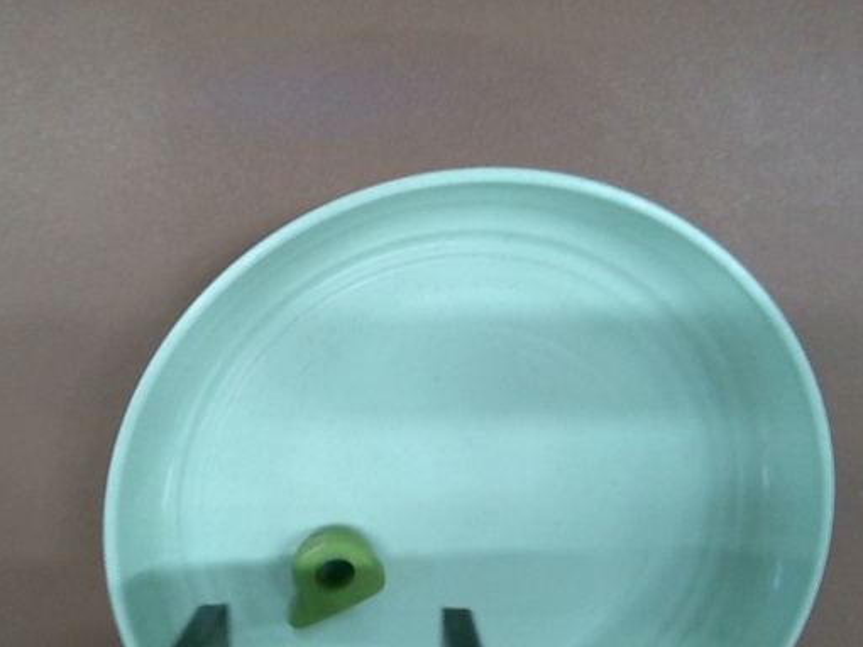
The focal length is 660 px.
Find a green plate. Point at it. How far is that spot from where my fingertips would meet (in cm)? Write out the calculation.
Where the fingertips would meet: at (338, 644), depth ≈ 16.4 cm
Green plate: at (547, 422), depth ≈ 19.3 cm
Forward = object depth - fingertip depth = 19.3 - 16.4 = 2.9 cm
Right of the fingertips ≈ 6.0 cm
Down from the fingertips ≈ -5.5 cm
Distance = √(forward² + right² + down²) = √(2.9² + 6.0² + (-5.5)²) = 8.6 cm
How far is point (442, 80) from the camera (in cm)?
17.3
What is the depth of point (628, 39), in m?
0.174
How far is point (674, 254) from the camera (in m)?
0.166
